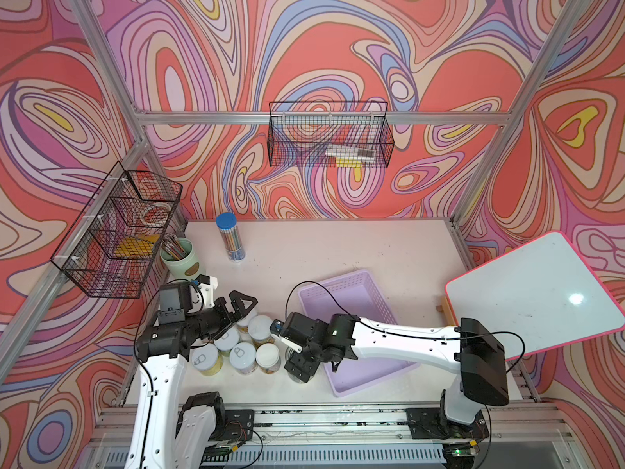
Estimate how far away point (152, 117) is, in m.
0.905
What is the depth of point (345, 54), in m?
0.800
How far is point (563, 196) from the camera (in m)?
0.747
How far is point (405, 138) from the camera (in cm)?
98.8
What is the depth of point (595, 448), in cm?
68.0
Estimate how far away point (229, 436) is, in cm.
72.9
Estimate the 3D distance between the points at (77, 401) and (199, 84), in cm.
90.5
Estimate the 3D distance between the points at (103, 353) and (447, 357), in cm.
86.0
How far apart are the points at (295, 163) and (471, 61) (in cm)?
60.7
